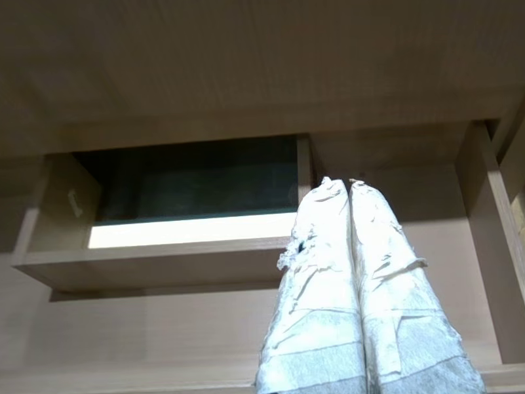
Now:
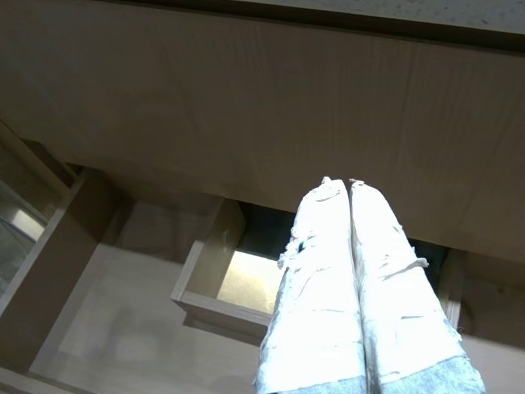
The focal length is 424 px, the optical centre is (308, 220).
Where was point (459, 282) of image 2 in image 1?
[306, 169]
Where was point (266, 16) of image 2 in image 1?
out of view
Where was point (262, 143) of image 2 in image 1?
[27, 51]
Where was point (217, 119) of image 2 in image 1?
out of view
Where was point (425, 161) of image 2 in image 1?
[188, 17]
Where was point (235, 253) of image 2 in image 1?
[95, 225]
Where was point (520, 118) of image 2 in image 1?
out of view
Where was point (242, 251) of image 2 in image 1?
[102, 221]
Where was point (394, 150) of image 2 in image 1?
[153, 12]
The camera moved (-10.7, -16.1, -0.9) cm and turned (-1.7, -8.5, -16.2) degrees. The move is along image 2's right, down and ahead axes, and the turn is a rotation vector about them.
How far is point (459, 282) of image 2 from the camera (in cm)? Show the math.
In image 1: (306, 169)
Lens distortion: small
Without the rotation = (306, 169) rotated by (1.7, 8.5, 16.2) degrees = (385, 166)
Shift in y = 166 - 282 = -116 px
Pixels from centre = 166 - 220 = -54 px
Depth = (focal length · move down - pixels from centre · move ahead) / shift = (424 · (-16.1) - (-54) · (-0.9)) / (-116) = (-6826.4 - 48.6) / (-116) = -6875 / (-116) = 59.3 cm
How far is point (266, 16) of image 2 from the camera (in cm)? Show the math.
In image 1: out of view, so can't triangulate
Depth by eye ≈ 31.7 cm
